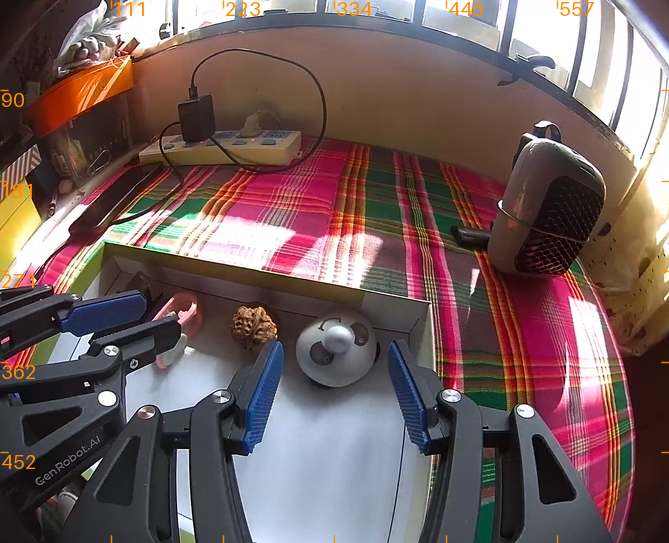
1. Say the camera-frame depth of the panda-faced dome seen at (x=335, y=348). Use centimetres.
13.1 centimeters
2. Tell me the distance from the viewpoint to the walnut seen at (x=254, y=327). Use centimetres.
13.1 centimeters
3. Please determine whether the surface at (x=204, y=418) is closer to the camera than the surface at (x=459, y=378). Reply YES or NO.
YES
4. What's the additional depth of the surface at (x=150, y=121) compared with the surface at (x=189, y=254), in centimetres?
18.7 centimeters
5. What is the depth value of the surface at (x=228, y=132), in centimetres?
33.4 centimeters
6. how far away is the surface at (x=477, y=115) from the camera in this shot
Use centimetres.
30.9 centimeters
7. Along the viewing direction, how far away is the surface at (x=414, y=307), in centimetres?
14.2 centimeters
